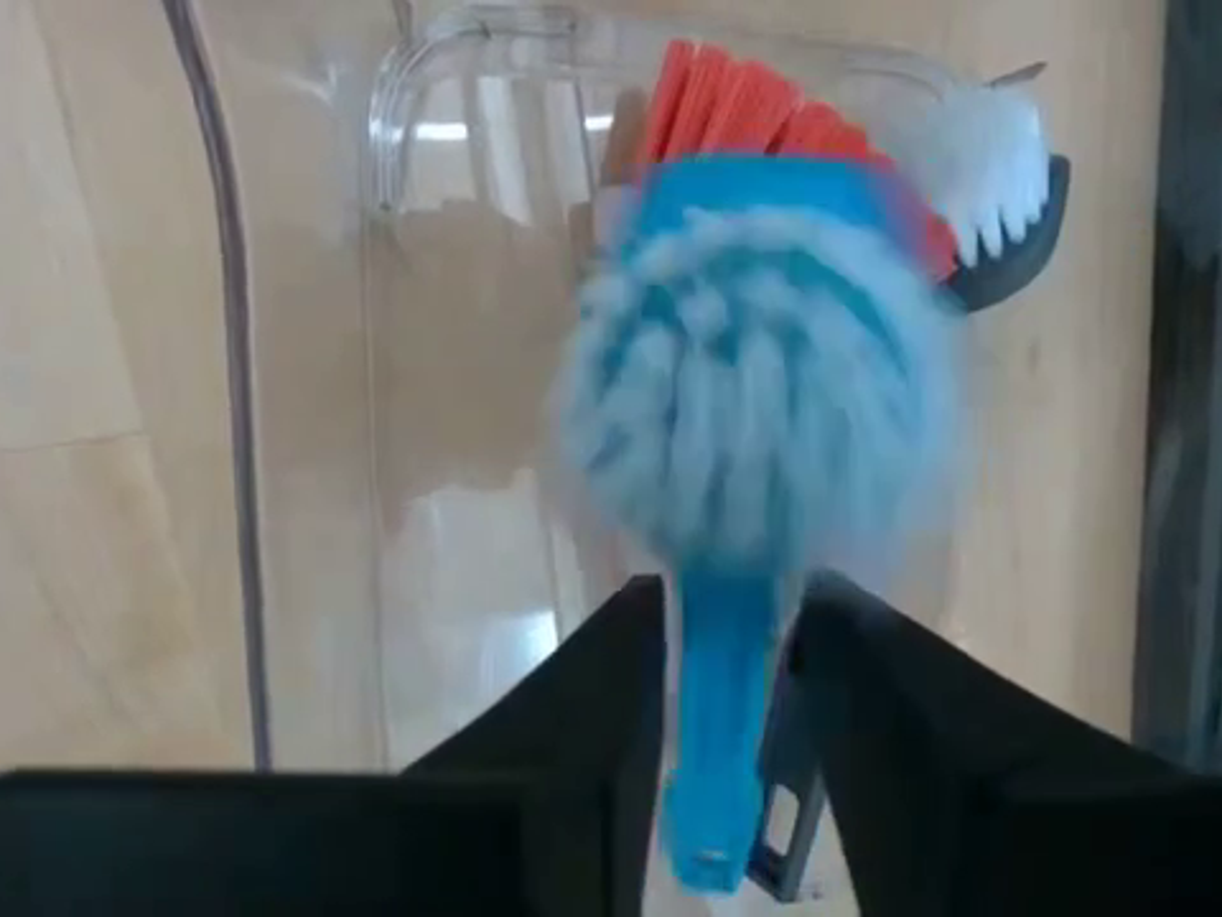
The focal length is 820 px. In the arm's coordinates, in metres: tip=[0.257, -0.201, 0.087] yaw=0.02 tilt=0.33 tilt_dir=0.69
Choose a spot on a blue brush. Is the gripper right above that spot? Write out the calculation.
Blue brush: at (757, 383)
Spot straight below the gripper: (724, 600)
Gap right in the image ≈ 0.001 m
Gap up in the image ≈ 0.029 m
Image right, in the arm's axes = (cos(yaw), sin(yaw)) = (cos(0.02), sin(0.02)) = (1.000, 0.020)
Image up, in the arm's axes = (-sin(yaw), cos(yaw)) = (-0.020, 1.000)
Move = gap right × image right + gap up × image up = 0.001 × (1.000, 0.020) + 0.029 × (-0.020, 1.000) = (0.000, 0.029) m
Goal = tip + move = (0.257, -0.201) + (0.000, 0.029) = (0.257, -0.172) m
Length of the move = √(0.000² + 0.029²) = 0.029 m
Lined up (within 0.02 m)? 0.029 ≥ 0.02, so no
